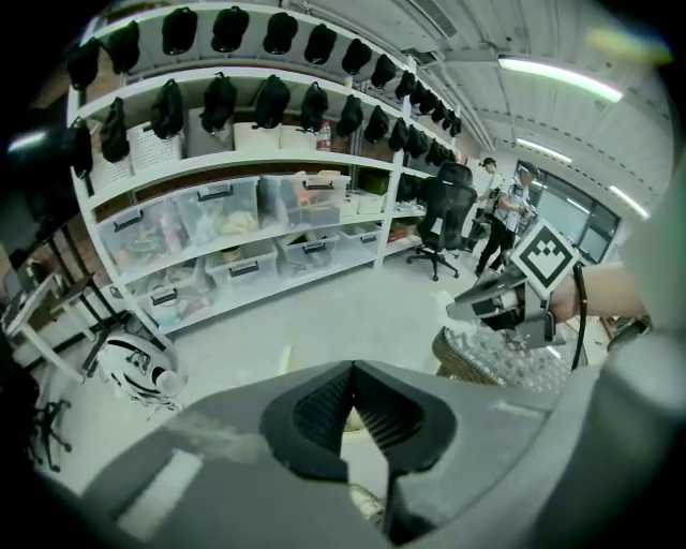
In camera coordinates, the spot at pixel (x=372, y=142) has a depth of 88.7cm.
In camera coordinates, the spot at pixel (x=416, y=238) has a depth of 213.6cm.
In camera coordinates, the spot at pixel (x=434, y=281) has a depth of 165.4cm.
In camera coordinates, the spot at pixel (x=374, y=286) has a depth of 148.8cm.
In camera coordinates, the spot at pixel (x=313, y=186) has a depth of 72.4cm.
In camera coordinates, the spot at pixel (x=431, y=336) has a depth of 109.2cm.
